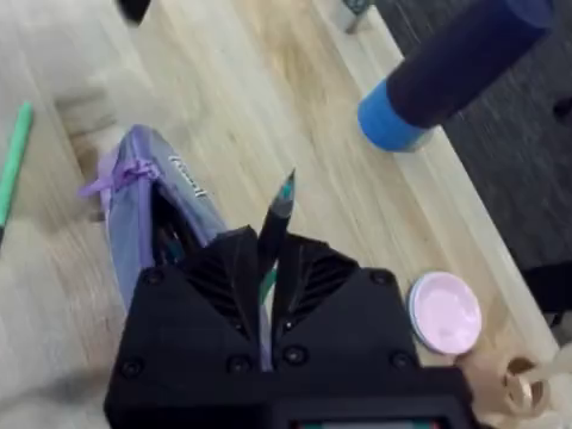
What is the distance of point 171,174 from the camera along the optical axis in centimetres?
31.0

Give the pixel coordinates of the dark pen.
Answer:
(277, 232)

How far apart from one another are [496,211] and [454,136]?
0.33m

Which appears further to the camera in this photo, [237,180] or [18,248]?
[237,180]

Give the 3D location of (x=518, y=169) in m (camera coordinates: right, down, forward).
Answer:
(0.935, -0.181, 1.818)

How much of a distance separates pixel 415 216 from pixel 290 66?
21.7 cm

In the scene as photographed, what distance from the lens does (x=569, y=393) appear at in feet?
1.63

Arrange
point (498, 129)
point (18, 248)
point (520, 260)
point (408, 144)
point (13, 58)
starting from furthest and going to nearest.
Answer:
point (498, 129), point (520, 260), point (408, 144), point (13, 58), point (18, 248)

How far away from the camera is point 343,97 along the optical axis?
19.72 inches

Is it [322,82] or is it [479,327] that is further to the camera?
[322,82]

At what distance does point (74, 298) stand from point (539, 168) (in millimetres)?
1963

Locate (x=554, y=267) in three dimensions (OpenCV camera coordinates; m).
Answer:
(0.797, 0.158, 1.353)

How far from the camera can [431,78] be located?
1.328 ft

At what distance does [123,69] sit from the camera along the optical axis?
1.356 feet

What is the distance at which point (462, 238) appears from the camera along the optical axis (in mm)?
504

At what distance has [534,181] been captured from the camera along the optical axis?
1.83 meters

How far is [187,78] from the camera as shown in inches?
17.18

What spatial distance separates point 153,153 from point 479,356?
360 mm
